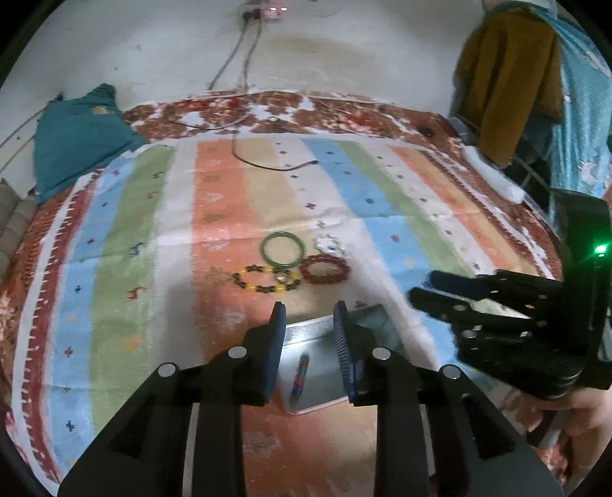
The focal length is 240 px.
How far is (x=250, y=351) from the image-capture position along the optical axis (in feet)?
0.267

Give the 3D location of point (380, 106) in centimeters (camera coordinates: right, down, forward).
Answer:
(34.9, -72.2, 96.4)

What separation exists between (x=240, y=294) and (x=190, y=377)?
0.253 m

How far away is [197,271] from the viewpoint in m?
0.319

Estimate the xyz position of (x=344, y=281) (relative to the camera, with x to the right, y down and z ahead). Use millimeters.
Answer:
(53, 45, 361)

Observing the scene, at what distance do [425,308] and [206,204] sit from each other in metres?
0.410

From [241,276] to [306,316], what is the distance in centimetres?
11.0

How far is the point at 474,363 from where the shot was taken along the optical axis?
0.299 ft

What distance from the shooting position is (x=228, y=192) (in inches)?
17.74

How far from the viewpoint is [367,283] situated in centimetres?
36.4

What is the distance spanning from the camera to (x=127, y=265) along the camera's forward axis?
0.969 ft

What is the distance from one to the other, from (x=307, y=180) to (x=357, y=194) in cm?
11.9

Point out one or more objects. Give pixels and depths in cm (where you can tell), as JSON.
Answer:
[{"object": "teal pillow", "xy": [77, 134]}, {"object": "shiny metal tray", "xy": [325, 367], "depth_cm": 26.4}, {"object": "black cable", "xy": [273, 169]}, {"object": "green bangle", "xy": [282, 249]}, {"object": "red beaded bracelet", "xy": [324, 268]}]

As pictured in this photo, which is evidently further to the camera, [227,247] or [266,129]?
[266,129]

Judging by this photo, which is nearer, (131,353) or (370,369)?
(370,369)

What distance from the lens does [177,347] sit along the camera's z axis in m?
0.239

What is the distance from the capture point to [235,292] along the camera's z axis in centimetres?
31.1
